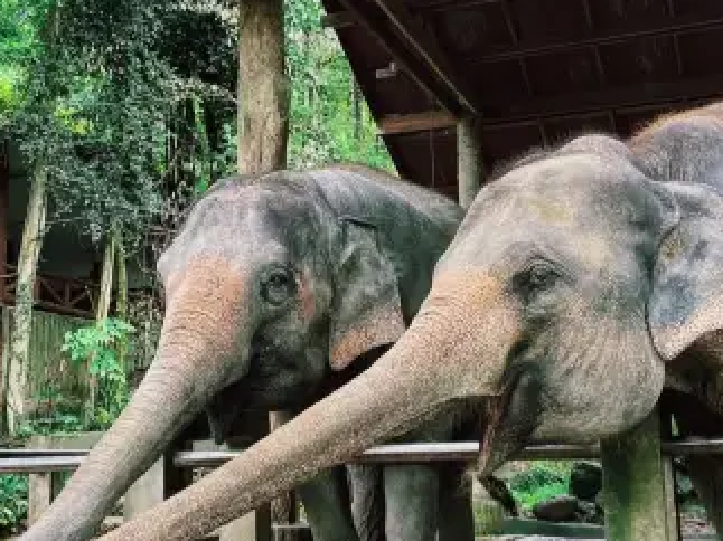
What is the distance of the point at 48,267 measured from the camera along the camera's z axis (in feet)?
71.6

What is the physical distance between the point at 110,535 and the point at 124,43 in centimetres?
1344

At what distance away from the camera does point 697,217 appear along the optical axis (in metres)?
3.30

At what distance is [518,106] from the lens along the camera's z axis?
32.1ft

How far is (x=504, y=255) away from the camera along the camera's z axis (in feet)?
9.97

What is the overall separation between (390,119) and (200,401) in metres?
6.72

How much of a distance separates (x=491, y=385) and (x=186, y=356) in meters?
1.20

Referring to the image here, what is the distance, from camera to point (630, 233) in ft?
10.5

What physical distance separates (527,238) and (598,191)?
31 centimetres

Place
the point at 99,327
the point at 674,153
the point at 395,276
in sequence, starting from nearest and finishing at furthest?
1. the point at 674,153
2. the point at 395,276
3. the point at 99,327

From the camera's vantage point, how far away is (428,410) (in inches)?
111

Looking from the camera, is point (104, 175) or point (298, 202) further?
point (104, 175)

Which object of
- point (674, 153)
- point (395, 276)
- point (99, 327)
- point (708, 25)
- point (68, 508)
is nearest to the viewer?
point (68, 508)

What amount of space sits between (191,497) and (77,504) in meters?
0.54

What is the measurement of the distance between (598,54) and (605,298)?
21.3 ft

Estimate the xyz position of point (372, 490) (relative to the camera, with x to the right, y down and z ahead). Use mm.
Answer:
(55, 1149, 5623)

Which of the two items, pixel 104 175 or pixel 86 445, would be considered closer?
pixel 86 445

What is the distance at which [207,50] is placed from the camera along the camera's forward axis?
15.7 meters

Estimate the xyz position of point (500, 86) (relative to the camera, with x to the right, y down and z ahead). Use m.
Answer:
(1.22, -1.63, 9.68)

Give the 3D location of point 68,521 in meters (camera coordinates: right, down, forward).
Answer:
(-0.80, 0.69, 2.89)

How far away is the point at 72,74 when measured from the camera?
50.0 feet

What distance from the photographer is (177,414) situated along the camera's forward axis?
3.54m

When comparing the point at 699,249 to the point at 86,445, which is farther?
the point at 86,445
